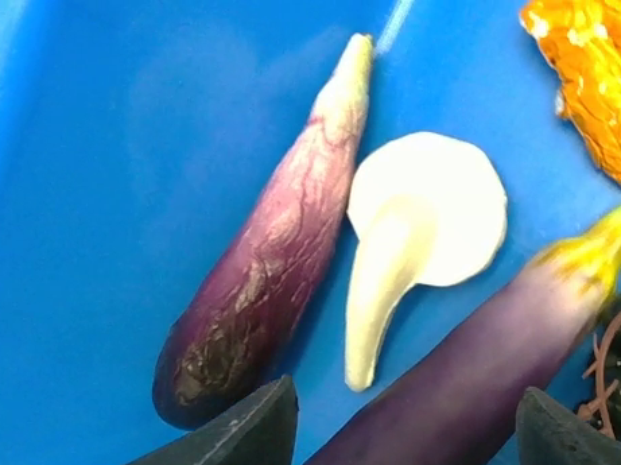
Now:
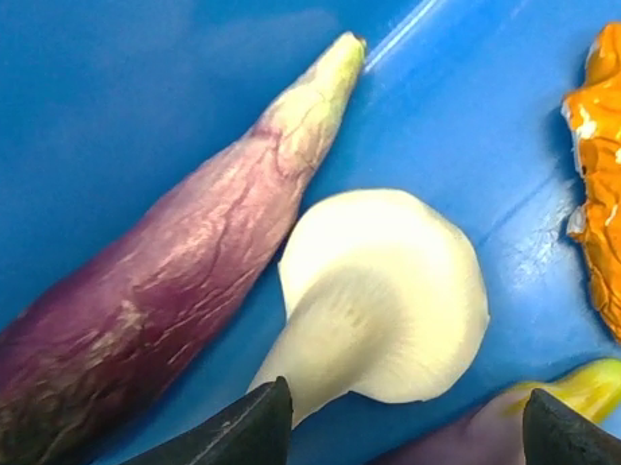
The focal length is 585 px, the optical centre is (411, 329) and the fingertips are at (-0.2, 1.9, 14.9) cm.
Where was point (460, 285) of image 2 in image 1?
[476, 180]
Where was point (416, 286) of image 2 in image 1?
[444, 191]
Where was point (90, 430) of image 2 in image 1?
[253, 355]
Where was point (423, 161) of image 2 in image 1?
[438, 105]
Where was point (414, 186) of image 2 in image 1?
[434, 125]
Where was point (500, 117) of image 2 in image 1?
[485, 50]
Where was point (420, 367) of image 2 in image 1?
[466, 253]
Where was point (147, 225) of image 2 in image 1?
[257, 207]
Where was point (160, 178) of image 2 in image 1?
[262, 174]
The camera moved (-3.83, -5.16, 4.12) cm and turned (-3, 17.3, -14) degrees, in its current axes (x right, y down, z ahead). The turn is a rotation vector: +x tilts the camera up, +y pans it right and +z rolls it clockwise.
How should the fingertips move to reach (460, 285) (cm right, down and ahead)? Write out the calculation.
Match in image 1: (476, 180)
Lens distortion: small
Without the rotation = (476, 180) rotated by (3, -17.3, 14) degrees = (338, 145)
Disparity in y = 145 - 285 = -140 px
Pixels from centre = 145 - 329 = -184 px
Depth = (focal length × move down - pixels from centre × move ahead) / disparity = (585 × (-5.16) - (-184) × 4.12) / (-140) = (-3018.6 - (-758.08)) / (-140) = -2260.52 / (-140) = 16.1 cm
Right of the camera = (x - centre x) × depth / focal length = (460 - 411) × 16.1 / 585 = 1.3 cm
Down from the camera = (y - centre y) × depth / focal length = (285 - 329) × 16.1 / 585 = -1.2 cm
Offset = (right, down, depth) - fingertips = (1.3, -1.2, 16.1) - (-0.2, 1.9, 14.9) = (1.5, -3.1, 1.2) cm
If I closed now, would that point be between the fingertips? no
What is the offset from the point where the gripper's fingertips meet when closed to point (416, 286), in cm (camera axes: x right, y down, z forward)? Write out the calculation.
Match in image 1: (444, 191)
Lens distortion: small
Without the rotation = (444, 191) rotated by (3, -17.3, 14) degrees = (303, 146)
Disparity in y = 146 - 286 = -140 px
Pixels from centre = 146 - 329 = -183 px
Depth = (focal length × move down - pixels from centre × move ahead) / disparity = (585 × (-5.16) - (-183) × 4.12) / (-140) = (-3018.6 - (-753.96)) / (-140) = -2264.64 / (-140) = 16.2 cm
Right of the camera = (x - centre x) × depth / focal length = (416 - 411) × 16.2 / 585 = 0.1 cm
Down from the camera = (y - centre y) × depth / focal length = (286 - 329) × 16.2 / 585 = -1.2 cm
Offset = (right, down, depth) - fingertips = (0.1, -1.2, 16.2) - (-0.2, 1.9, 14.9) = (0.3, -3.1, 1.3) cm
If I closed now, would that point be between the fingertips? no
